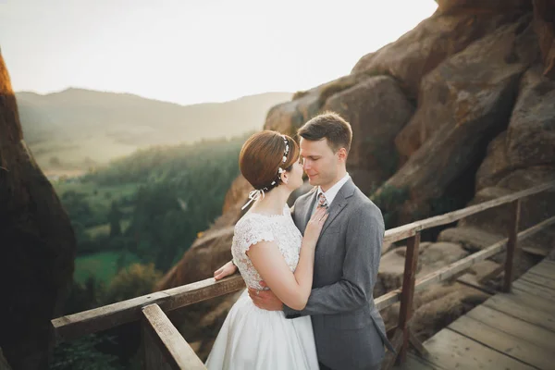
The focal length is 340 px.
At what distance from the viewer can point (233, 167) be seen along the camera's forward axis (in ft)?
118

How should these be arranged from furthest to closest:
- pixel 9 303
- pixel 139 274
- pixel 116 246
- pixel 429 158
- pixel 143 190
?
pixel 143 190, pixel 116 246, pixel 139 274, pixel 429 158, pixel 9 303

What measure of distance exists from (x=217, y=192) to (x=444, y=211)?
28189mm

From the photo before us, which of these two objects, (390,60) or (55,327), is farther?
(390,60)

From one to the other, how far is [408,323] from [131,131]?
4994cm

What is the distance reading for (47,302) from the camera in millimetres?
6945

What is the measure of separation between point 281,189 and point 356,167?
9.65m

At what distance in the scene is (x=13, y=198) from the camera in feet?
20.2

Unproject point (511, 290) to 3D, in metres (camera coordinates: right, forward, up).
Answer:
(2.87, 4.16, -1.29)

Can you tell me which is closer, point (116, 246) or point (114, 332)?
point (114, 332)

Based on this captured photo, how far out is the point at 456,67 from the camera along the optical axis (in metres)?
9.13

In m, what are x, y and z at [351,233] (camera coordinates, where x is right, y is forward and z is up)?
(0.35, 1.62, -0.23)

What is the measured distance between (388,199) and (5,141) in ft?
26.9

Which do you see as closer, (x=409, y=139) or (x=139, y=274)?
(x=409, y=139)

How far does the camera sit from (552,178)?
250 inches

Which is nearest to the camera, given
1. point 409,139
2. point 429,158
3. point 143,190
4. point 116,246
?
point 429,158

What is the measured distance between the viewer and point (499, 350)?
309 cm

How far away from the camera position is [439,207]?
821 cm

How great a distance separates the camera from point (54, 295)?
7.15 meters

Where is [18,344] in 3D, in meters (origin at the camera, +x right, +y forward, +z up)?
(-4.77, 6.28, -2.95)

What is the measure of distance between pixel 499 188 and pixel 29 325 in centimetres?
968

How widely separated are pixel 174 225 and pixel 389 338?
2741cm

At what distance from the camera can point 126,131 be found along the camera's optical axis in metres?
46.6
